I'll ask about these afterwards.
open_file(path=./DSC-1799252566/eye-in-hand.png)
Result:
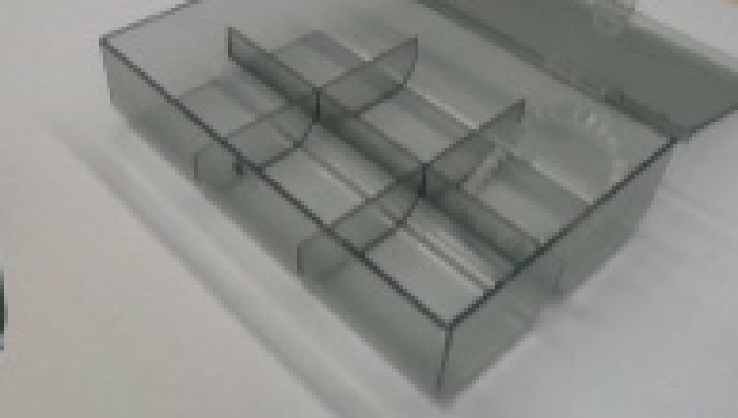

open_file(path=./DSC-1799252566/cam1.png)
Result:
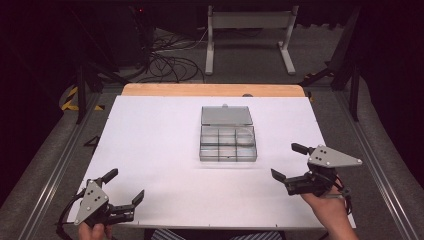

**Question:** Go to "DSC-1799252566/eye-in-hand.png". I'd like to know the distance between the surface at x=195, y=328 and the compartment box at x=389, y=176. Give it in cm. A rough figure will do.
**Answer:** about 10 centimetres

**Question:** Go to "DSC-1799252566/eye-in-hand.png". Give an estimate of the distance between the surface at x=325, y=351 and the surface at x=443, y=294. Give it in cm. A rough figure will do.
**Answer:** about 5 centimetres

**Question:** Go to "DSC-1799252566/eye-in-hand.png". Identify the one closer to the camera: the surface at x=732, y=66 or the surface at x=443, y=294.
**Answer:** the surface at x=443, y=294

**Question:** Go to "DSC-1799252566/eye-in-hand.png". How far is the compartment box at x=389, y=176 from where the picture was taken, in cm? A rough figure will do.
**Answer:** about 32 centimetres

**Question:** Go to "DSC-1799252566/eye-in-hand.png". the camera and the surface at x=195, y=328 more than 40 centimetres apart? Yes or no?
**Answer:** no

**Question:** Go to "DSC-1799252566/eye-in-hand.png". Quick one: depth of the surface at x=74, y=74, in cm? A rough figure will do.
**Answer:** about 37 centimetres

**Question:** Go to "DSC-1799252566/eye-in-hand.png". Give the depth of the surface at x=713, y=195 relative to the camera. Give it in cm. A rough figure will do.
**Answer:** about 34 centimetres

